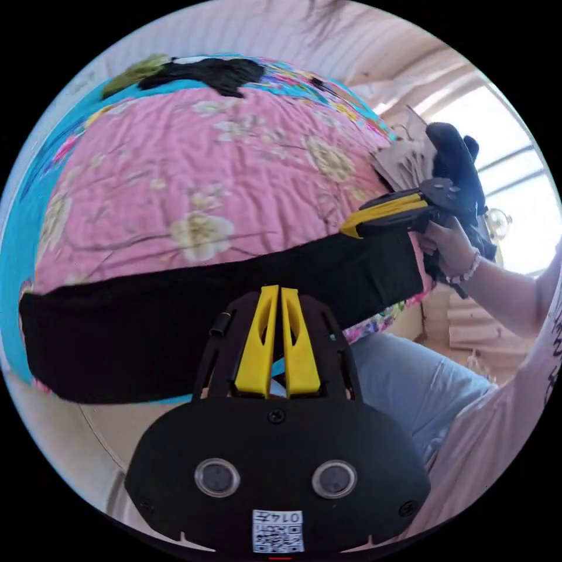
### Which one is less deep in the scene, the spot at pixel (264, 150) or the spot at pixel (185, 242)?
The spot at pixel (185, 242).

### Identify whichever of the spot at pixel (277, 236) and the spot at pixel (366, 148) lies farther from the camera.
The spot at pixel (366, 148).

### the depth at the spot at pixel (204, 265)? (Unit: mm)
Approximately 277 millimetres.

### From where this photo was taken, how far away is the spot at pixel (182, 218)? (Unit: mm)
Approximately 265 millimetres.

